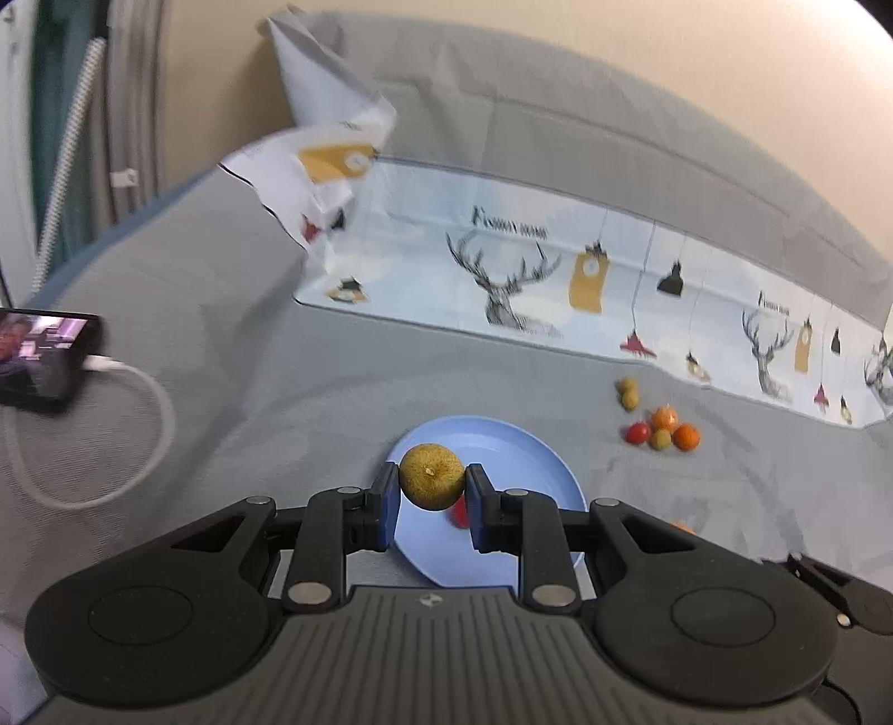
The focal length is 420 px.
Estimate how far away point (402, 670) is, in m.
0.044
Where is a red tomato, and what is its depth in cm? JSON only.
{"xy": [637, 434], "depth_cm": 47.2}
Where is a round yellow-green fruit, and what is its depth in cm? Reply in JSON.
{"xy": [432, 472], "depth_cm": 13.3}
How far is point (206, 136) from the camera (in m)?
0.692
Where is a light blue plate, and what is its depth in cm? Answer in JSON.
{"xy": [516, 459], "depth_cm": 41.4}
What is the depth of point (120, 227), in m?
0.306
